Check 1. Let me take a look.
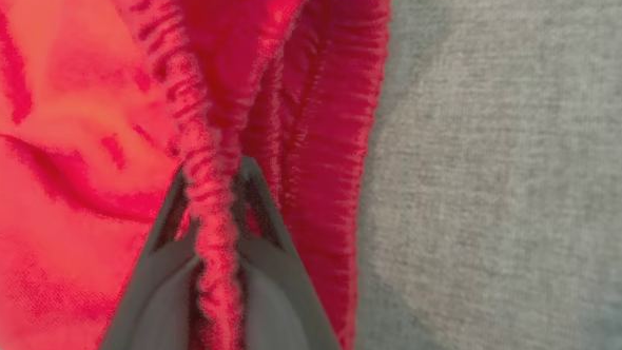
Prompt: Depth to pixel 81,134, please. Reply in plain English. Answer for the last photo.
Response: 12.1 centimeters from the camera.

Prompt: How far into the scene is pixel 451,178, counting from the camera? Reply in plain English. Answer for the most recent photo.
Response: That's 10.0 centimeters.

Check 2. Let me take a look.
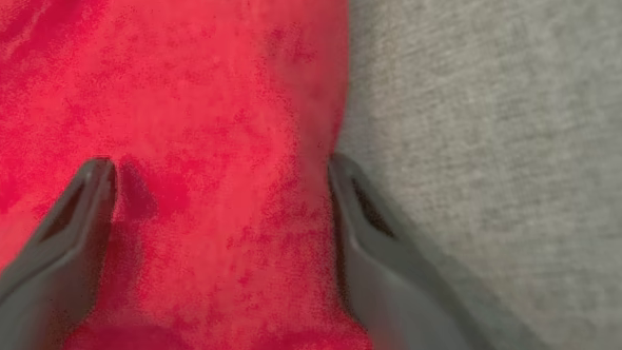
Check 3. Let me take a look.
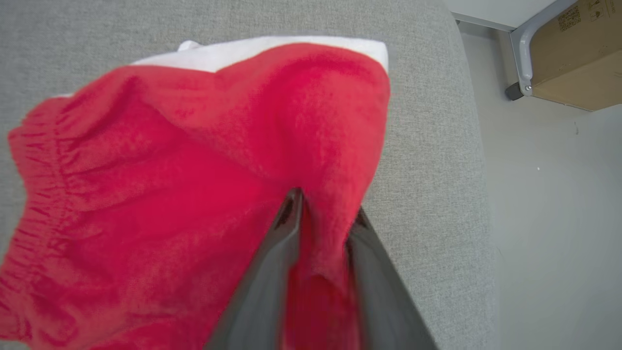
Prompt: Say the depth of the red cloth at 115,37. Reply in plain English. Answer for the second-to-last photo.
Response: I'd estimate 11.5 centimeters.

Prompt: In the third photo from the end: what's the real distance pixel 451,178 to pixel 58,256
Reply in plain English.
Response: Somewhere around 8.9 centimeters.

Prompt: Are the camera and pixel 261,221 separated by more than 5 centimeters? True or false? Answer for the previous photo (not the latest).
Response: True.

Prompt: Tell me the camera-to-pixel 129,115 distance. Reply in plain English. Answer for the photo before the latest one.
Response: 11.1 centimeters.

